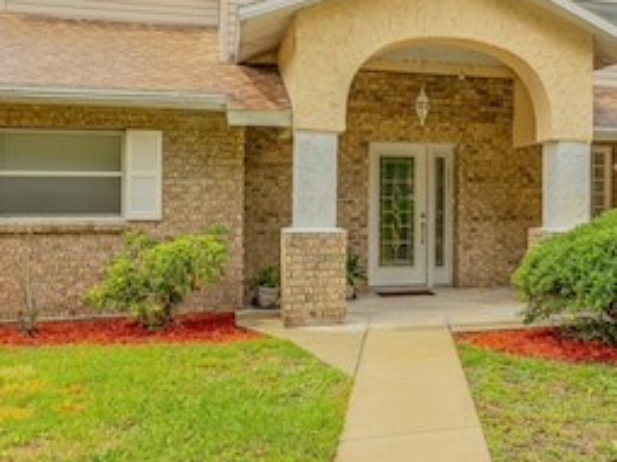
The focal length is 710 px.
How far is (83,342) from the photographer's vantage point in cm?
932

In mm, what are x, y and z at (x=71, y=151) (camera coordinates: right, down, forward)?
(-3266, -1168, 10914)

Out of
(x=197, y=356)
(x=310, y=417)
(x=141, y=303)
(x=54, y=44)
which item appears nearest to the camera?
(x=310, y=417)

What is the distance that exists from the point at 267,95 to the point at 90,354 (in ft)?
14.0

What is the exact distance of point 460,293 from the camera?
12.0m

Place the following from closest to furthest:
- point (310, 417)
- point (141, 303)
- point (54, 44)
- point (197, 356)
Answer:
point (310, 417) → point (197, 356) → point (141, 303) → point (54, 44)

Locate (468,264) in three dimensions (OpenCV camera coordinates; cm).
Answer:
(295, 61, 1265)

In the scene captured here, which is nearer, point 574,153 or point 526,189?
point 574,153

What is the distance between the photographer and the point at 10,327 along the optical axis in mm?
10408

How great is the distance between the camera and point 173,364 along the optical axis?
7.81 m

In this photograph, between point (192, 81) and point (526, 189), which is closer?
point (192, 81)

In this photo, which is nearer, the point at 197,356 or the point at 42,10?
the point at 197,356

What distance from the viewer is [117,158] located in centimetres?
1098

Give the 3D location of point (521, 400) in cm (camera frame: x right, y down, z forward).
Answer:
(190, 150, 611)

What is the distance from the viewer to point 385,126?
12366mm

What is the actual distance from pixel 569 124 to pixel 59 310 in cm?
768

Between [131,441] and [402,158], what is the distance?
8.16 metres

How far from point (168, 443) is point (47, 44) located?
789cm

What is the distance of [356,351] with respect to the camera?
808 cm

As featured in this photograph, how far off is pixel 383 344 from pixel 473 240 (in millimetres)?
4907

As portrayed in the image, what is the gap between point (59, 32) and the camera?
12.0m

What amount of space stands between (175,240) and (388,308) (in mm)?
3271

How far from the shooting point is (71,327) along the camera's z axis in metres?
10.3
